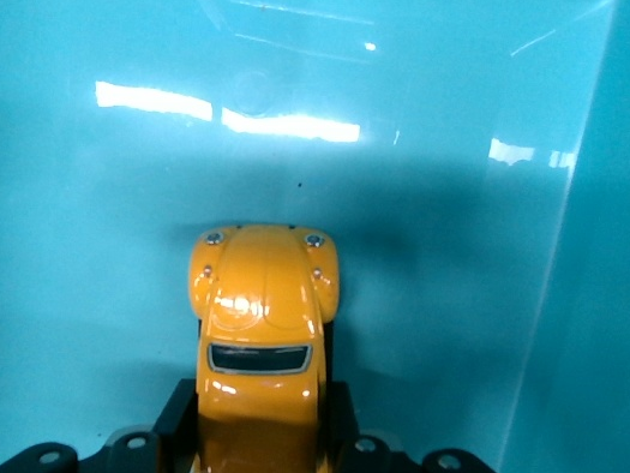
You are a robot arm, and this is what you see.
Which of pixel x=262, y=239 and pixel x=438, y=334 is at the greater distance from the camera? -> pixel x=438, y=334
